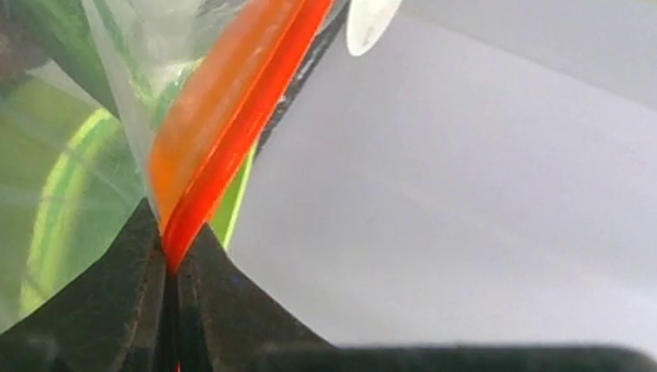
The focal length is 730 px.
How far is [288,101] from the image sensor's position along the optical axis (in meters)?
0.95

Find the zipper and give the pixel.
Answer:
[254, 59]

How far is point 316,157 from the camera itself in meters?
0.96

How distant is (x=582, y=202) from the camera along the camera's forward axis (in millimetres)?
931

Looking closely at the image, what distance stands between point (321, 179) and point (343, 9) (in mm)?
257

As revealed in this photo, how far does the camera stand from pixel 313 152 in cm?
96.1

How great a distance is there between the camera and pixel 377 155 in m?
0.96

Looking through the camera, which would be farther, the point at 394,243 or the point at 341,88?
the point at 341,88

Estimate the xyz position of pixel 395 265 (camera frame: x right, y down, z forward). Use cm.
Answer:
(7.5, 9.2, 90.3)

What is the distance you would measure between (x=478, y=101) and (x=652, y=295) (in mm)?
294

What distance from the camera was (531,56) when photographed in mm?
1004

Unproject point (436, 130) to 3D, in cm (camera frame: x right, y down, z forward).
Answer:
(13.2, -7.2, 97.1)

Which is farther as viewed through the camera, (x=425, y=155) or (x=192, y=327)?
(x=425, y=155)

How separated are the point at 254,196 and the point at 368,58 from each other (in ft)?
0.82

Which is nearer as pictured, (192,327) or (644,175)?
(192,327)

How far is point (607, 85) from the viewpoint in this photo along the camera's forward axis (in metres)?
0.98

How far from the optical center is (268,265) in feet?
2.97

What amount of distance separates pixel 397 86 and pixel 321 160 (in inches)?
5.74
